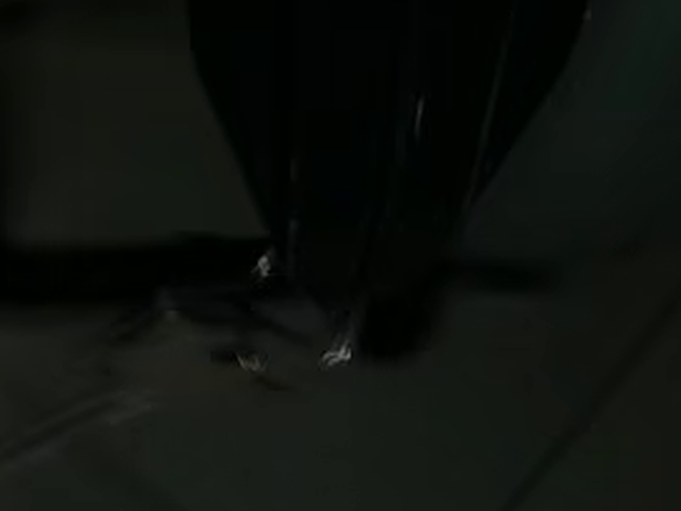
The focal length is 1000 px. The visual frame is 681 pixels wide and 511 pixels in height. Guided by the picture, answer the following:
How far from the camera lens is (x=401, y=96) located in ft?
0.26

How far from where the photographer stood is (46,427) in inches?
26.17

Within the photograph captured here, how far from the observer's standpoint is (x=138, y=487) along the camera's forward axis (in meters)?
0.67

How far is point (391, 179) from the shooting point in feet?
0.28

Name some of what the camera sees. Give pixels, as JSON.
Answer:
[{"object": "keys", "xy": [274, 329]}]
